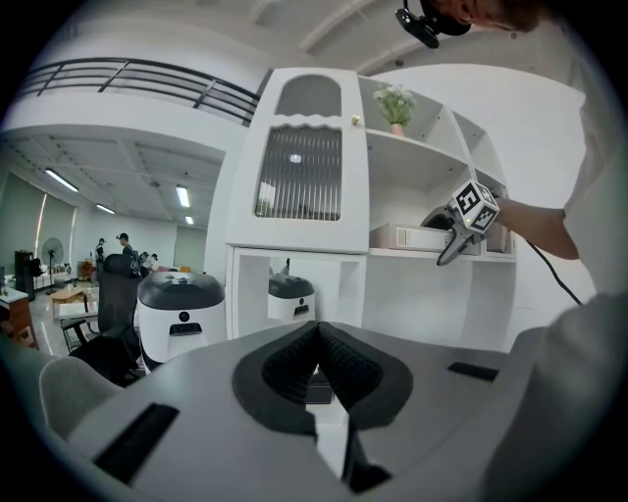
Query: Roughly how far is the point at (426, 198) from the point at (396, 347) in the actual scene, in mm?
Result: About 700 millimetres
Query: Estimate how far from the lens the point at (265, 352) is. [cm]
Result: About 6.4 centimetres
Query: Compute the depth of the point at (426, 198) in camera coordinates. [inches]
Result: About 21.2 inches
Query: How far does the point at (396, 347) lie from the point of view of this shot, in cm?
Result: About 6.6 centimetres
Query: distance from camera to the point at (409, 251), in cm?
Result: About 29.6 centimetres
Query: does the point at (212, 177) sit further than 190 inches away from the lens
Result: Nope
